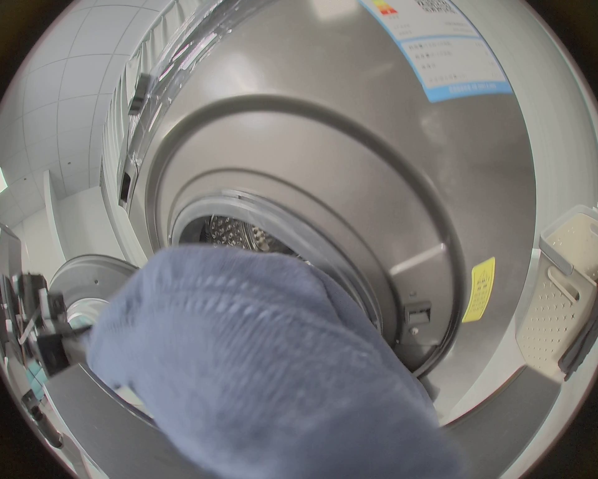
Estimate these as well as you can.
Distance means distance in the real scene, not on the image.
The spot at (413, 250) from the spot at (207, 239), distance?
about 0.288 m
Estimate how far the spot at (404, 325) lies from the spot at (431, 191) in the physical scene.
about 0.110 m
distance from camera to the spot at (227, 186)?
about 0.128 m
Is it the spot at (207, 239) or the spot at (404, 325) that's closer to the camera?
the spot at (404, 325)
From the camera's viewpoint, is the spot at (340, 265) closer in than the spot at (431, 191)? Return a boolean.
false
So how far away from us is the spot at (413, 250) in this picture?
about 0.089 m
